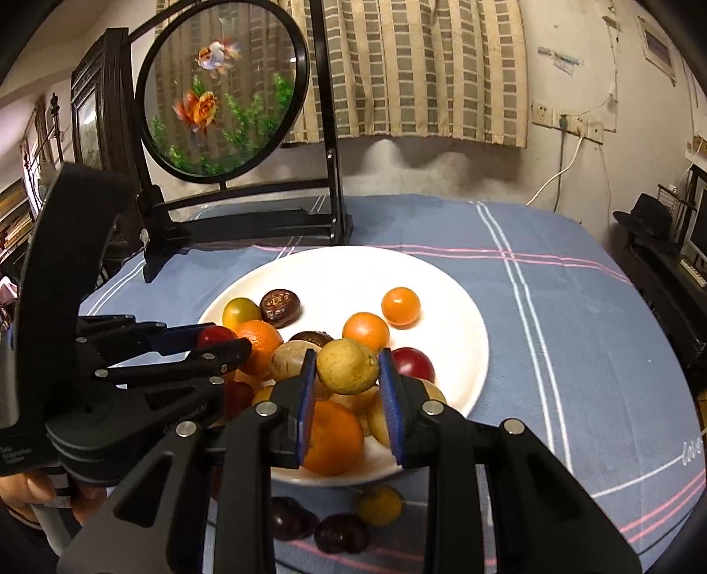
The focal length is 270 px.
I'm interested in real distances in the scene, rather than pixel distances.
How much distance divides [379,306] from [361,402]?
0.130 metres

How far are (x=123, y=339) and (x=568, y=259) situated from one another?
46.7cm

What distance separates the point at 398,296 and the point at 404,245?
0.445 feet

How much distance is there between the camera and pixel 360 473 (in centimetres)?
12.4

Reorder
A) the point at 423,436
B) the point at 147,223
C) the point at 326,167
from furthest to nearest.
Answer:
the point at 326,167
the point at 147,223
the point at 423,436

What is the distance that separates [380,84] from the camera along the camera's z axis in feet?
2.301

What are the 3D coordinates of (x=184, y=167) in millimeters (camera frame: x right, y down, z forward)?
(-258, -188, 335)

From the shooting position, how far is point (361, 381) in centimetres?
10.7

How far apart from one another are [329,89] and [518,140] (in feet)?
2.175

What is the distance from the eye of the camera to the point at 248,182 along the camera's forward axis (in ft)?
3.399

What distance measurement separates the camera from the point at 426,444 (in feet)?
0.215

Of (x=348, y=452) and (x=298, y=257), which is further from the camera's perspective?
(x=298, y=257)

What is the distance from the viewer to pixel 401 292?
0.237 meters

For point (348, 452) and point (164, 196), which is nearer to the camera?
point (348, 452)

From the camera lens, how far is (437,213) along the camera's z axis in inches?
16.42

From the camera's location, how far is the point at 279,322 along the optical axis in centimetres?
25.2

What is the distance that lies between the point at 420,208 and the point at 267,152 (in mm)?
266

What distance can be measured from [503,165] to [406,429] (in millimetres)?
998

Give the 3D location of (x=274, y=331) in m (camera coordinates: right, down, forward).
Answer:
(-0.060, 0.034, 0.207)

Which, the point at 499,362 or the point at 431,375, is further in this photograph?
the point at 499,362

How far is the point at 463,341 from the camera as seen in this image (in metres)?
0.202

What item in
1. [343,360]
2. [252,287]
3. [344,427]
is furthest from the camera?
[252,287]

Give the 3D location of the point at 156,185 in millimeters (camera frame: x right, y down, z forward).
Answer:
(-351, -186, 375)
